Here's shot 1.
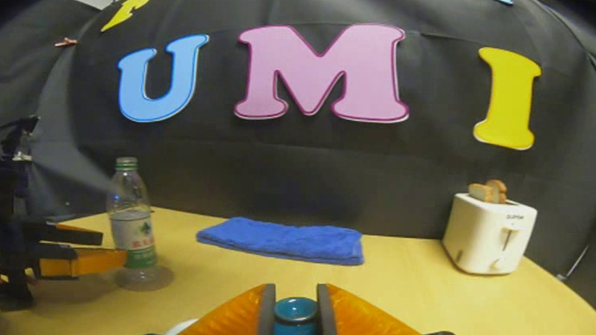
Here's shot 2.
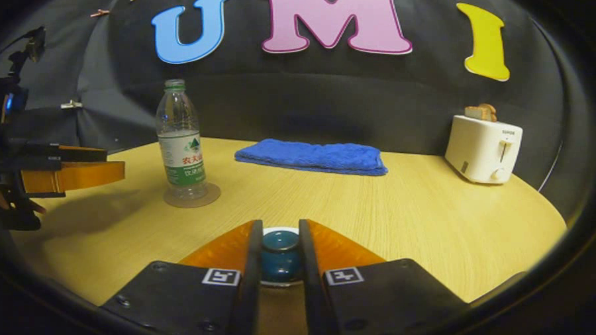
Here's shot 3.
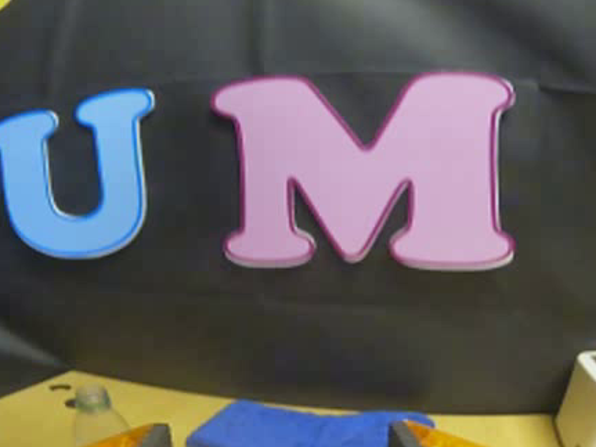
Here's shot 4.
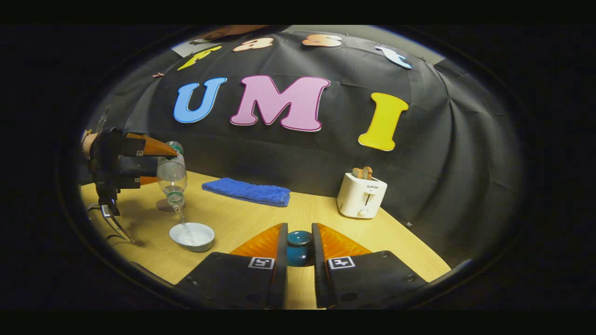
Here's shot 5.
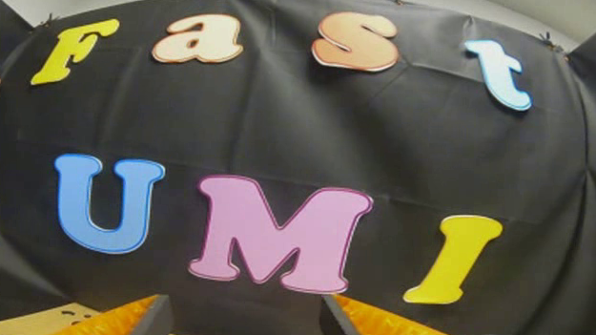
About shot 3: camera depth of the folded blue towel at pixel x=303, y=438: 0.595m
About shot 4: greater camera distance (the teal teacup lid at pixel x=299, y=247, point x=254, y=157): Point x=254, y=157
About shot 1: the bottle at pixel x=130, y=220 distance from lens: 0.283m
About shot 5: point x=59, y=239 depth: 0.675m
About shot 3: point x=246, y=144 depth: 0.641m
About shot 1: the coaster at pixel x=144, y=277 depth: 0.301m
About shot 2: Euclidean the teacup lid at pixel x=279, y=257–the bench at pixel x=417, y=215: 0.256m
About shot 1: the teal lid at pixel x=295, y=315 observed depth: 0.105m
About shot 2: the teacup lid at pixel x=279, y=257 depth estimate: 0.115m
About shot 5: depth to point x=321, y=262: 0.695m
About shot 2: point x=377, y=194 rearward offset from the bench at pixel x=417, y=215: 0.072m
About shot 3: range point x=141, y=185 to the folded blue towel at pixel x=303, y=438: 0.520m
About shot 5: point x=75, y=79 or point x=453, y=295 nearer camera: Point x=453, y=295
